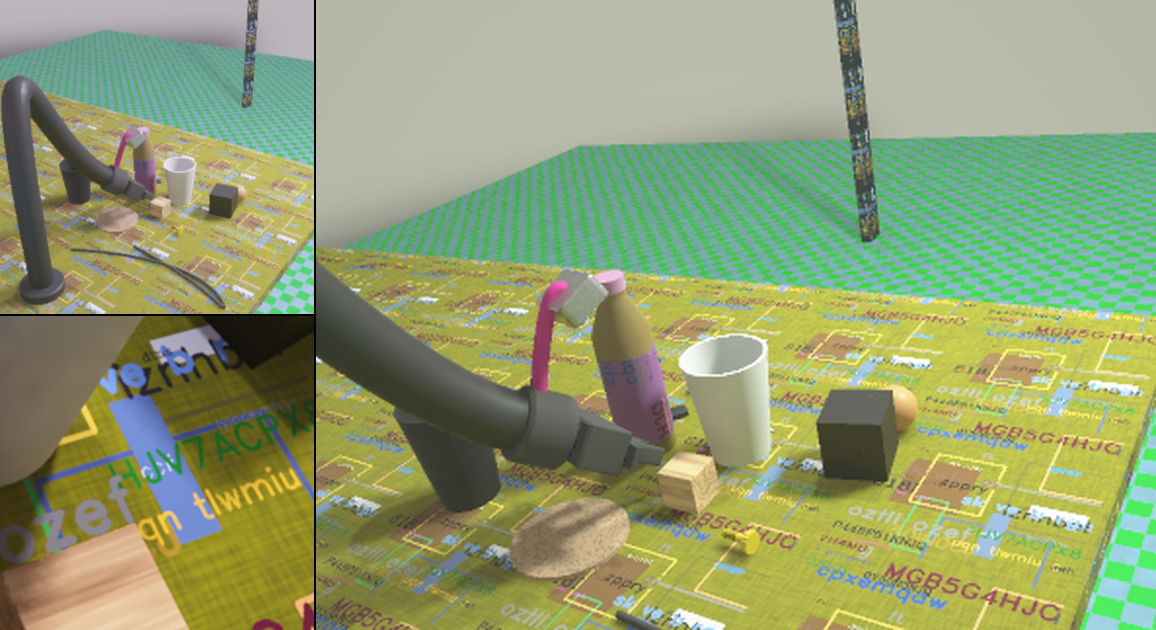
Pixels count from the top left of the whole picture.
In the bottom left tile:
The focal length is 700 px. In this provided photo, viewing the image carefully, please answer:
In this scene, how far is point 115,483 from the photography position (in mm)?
220

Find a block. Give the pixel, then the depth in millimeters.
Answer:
(97,622), 161 millimeters

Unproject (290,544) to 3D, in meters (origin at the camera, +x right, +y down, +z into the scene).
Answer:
(0.040, 0.022, 0.228)

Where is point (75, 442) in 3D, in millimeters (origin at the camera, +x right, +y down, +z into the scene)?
(-26, -10, 222)

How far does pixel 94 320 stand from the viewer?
0.414 feet

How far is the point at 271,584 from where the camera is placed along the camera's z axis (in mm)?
220

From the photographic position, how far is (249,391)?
9.86 inches

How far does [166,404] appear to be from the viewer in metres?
0.238

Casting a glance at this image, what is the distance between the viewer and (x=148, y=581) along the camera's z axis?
17.0 cm

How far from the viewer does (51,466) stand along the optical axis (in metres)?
0.216

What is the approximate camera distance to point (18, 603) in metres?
0.158
